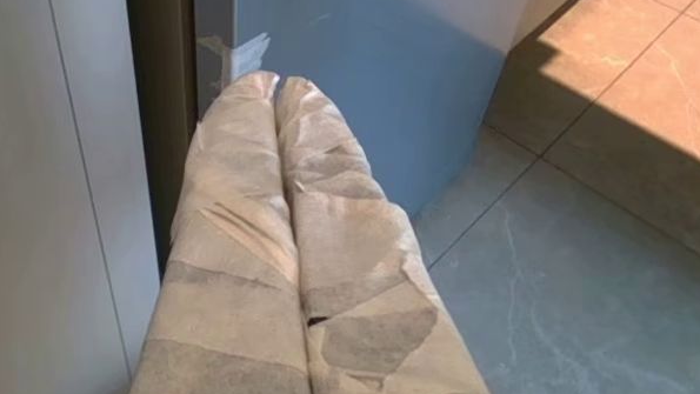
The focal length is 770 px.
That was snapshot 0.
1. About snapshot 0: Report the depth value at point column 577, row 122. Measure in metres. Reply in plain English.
That's 1.59 m.
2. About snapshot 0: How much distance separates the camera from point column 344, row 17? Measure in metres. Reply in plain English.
Estimated at 0.71 m.
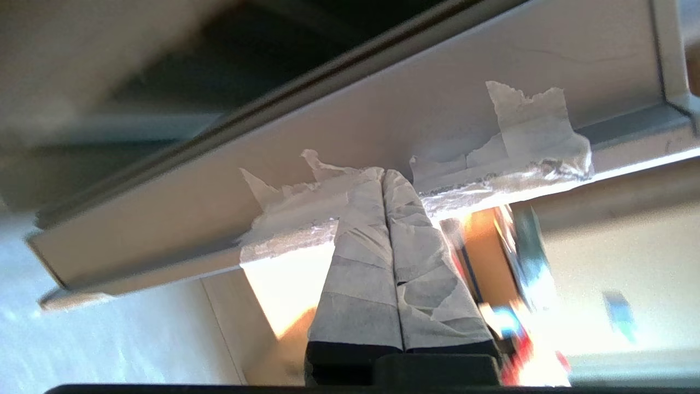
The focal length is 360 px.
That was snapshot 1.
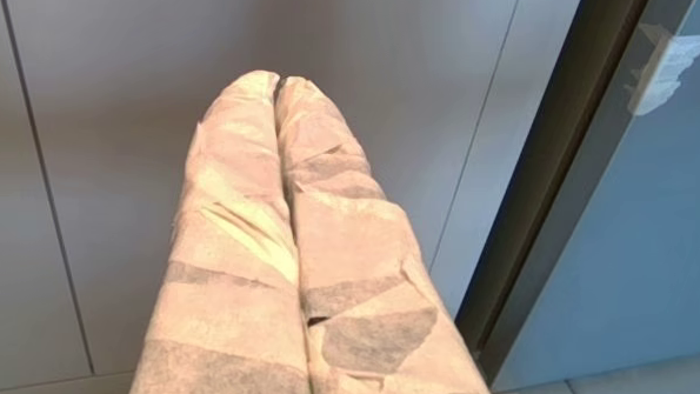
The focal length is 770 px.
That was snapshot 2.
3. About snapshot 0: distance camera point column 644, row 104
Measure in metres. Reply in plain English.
Depth: 1.65 m.
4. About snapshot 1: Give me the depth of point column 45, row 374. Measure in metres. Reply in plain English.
It's 0.88 m away.
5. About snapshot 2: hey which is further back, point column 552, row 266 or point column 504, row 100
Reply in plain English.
It's point column 552, row 266.
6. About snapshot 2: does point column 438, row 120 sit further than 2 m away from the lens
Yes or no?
no
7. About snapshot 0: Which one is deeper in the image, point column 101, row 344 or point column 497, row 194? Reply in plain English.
Point column 497, row 194 is the more distant one.
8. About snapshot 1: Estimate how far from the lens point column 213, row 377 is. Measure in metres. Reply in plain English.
Close to 1.23 m.
